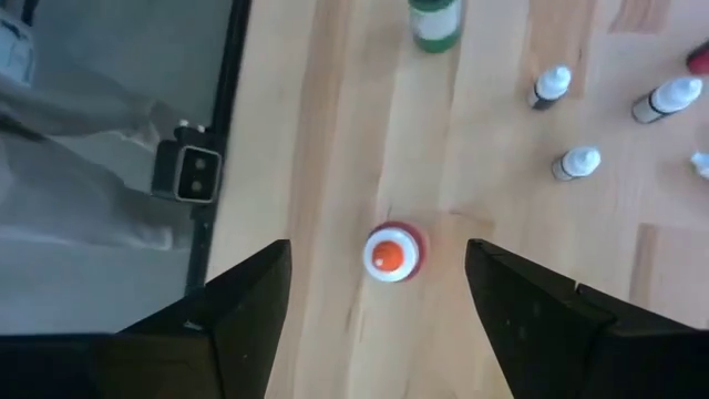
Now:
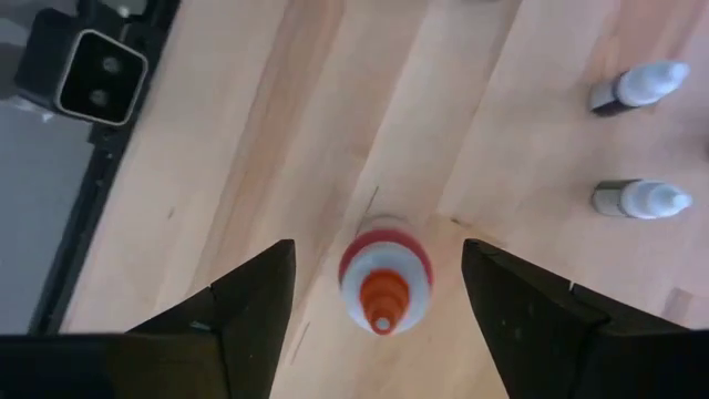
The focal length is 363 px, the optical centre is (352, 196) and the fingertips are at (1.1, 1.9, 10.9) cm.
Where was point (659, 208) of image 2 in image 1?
[583, 167]
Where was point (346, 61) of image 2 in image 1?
[350, 118]
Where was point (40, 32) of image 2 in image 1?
[160, 155]
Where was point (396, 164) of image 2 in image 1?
[400, 181]
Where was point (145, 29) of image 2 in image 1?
[214, 136]
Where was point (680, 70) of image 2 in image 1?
[563, 71]
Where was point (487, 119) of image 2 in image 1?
[458, 131]
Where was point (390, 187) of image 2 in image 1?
[401, 198]
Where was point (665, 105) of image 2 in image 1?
[588, 90]
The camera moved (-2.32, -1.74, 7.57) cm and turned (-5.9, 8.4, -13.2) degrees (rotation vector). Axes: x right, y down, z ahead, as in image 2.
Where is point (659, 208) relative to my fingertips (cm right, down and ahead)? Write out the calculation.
In image 1: (583, 167)
Lens distortion: small
With the camera's turn undone = (583, 167) rotated by (5.9, -8.4, 13.2) degrees = (520, 177)
Shift in x = 520 - 659 = -139 px
Pixels from centre = 520 - 352 = 168 px
Depth = (focal length · move right - pixels from centre · move ahead) / shift = (363 · (-2.32) - 168 · 7.57) / (-139) = (-842.16 - 1271.76) / (-139) = -2113.92 / (-139) = 15.2 cm
Right of the camera ≈ 13.1 cm
Down from the camera ≈ 0.5 cm
Offset = (right, down, depth) - fingertips = (13.1, 0.5, 15.2) - (1.1, 1.9, 10.9) = (12.0, -1.4, 4.3) cm
Between the fingers? no
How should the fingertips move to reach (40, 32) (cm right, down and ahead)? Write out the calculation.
In image 1: (160, 155)
Lens distortion: small
With the camera's turn undone = (160, 155) rotated by (5.9, -8.4, 13.2) degrees = (101, 56)
Shift in x = 101 - 40 = 61 px
Pixels from centre = 101 - 352 = -251 px
Depth = (focal length · move right - pixels from centre · move ahead) / shift = (363 · (-2.32) - (-251) · 7.57) / 61 = (-842.16 - (-1900.07)) / 61 = 1057.91 / 61 = 17.3 cm
Right of the camera ≈ -15.1 cm
Down from the camera ≈ -8.0 cm
Offset = (right, down, depth) - fingertips = (-15.1, -8.0, 17.3) - (1.1, 1.9, 10.9) = (-16.2, -9.9, 6.4) cm
Between the fingers? no
